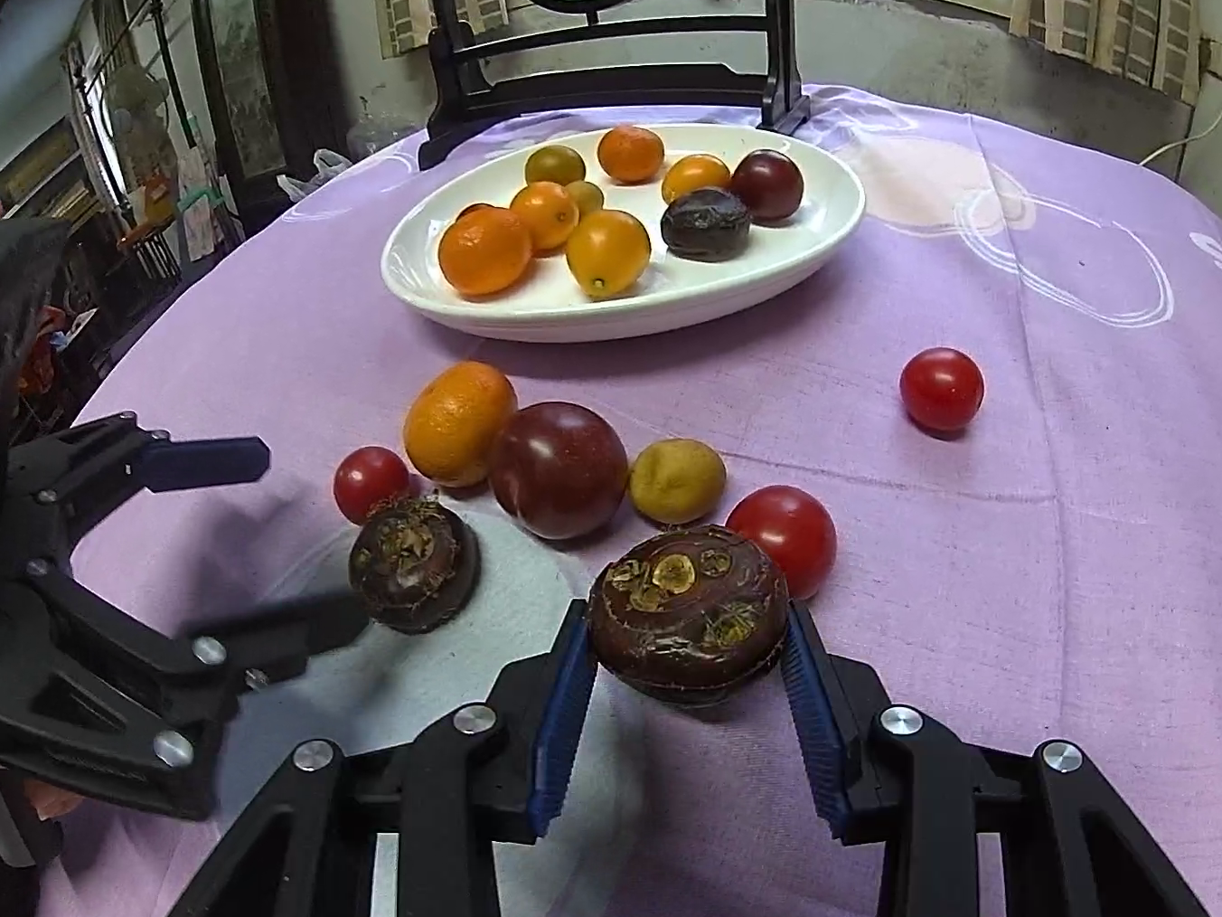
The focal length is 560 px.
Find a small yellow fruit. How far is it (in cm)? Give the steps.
Pixel: (679, 476)
Edges: (629, 482), (725, 482)
Span in the image = 725 − 629 = 96 px
Real span ≈ 2.7 cm
Distance = focal length × real span / span in the image = 560 × 2.7 / 96 = 15.8 cm
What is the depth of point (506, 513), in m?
0.160
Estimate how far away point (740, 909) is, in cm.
9.9
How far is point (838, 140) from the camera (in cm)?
37.3
